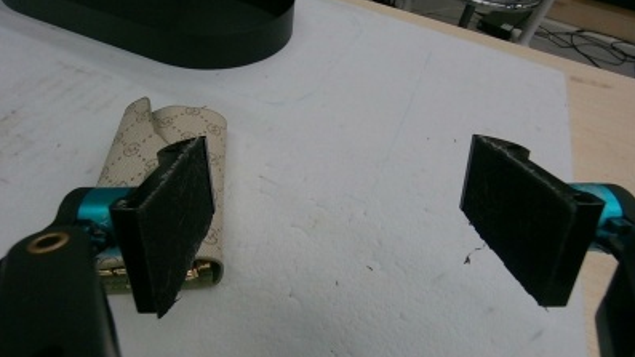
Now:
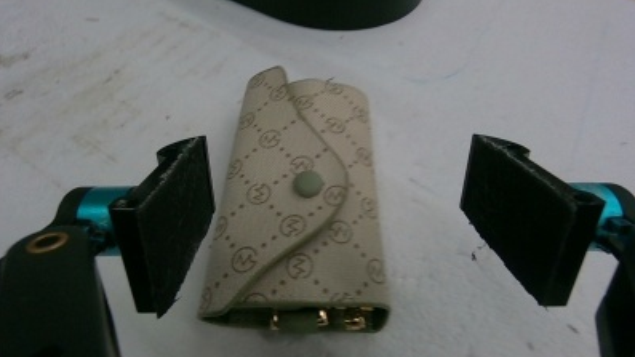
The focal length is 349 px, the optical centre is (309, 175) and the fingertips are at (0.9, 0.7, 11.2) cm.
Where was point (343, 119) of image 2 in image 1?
[196, 132]
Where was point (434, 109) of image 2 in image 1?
[286, 124]
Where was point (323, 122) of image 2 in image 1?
[179, 135]
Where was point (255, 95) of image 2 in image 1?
[126, 119]
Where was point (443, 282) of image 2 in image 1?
[277, 246]
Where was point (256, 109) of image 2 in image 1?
[125, 129]
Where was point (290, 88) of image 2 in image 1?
[154, 113]
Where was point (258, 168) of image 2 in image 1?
[120, 171]
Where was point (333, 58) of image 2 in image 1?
[208, 90]
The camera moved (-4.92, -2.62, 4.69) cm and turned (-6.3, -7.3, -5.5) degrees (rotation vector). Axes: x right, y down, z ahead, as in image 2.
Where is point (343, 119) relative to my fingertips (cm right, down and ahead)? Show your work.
Same point in image 1: (196, 132)
Lens distortion: small
With the camera's turn undone = (196, 132) rotated by (6.3, 7.3, 5.5) degrees = (248, 86)
Disparity in x = 248 − 343 = -95 px
Pixels from centre = 248 − 309 = -61 px
Depth = (focal length × move right − pixels from centre × move ahead) / disparity = (349 × (-4.92) − (-61) × 4.69) / (-95) = (-1717.08 − (-286.09)) / (-95) = -1430.99 / (-95) = 15.1 cm
Right of the camera = (x − centre x) × depth / focal length = (343 − 309) × 15.1 / 349 = 1.5 cm
Down from the camera = (y − centre y) × depth / focal length = (119 − 175) × 15.1 / 349 = -2.4 cm
From the fingertips = (right, down, depth) − fingertips = (1.5, -2.4, 15.1) − (0.9, 0.7, 11.2) = (0.6, -3.1, 3.9) cm
Between the fingers? no
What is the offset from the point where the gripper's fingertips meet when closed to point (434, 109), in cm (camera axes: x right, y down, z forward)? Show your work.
Same point in image 1: (286, 124)
Lens distortion: small
With the camera's turn undone = (286, 124) rotated by (6.3, 7.3, 5.5) degrees = (337, 84)
Disparity in x = 337 − 434 = -97 px
Pixels from centre = 337 − 309 = 28 px
Depth = (focal length × move right − pixels from centre × move ahead) / disparity = (349 × (-4.92) − 28 × 4.69) / (-97) = (-1717.08 − 131.32) / (-97) = -1848.4 / (-97) = 19.1 cm
Right of the camera = (x − centre x) × depth / focal length = (434 − 309) × 19.1 / 349 = 6.8 cm
Down from the camera = (y − centre y) × depth / focal length = (109 − 175) × 19.1 / 349 = -3.6 cm
From the fingertips = (right, down, depth) − fingertips = (6.8, -3.6, 19.1) − (0.9, 0.7, 11.2) = (5.9, -4.3, 7.9) cm
Between the fingers? no
